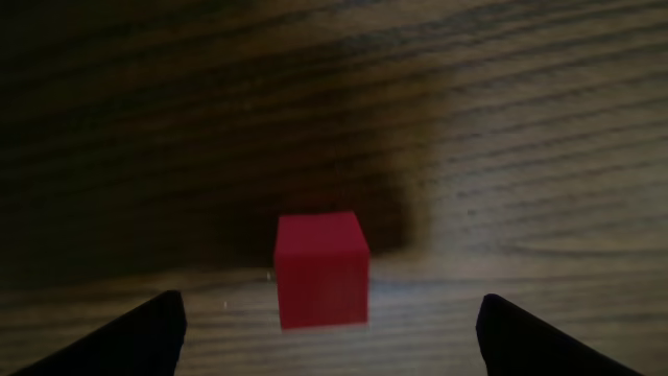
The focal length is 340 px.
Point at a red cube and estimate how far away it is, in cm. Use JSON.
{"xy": [320, 255], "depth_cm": 9.2}
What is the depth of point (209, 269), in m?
0.120
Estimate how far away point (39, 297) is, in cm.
11.8
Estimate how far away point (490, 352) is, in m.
0.084
